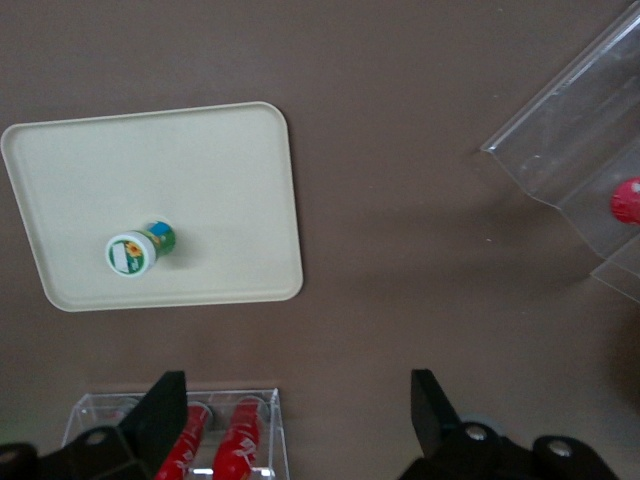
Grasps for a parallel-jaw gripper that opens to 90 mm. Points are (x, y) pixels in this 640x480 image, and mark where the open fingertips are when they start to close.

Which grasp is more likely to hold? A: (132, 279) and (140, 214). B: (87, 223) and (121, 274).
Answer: A

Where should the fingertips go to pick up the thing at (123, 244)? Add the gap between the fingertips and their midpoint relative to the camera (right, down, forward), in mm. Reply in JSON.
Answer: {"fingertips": [[121, 223], [157, 273]], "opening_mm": 76, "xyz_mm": [-234, 11, 484]}

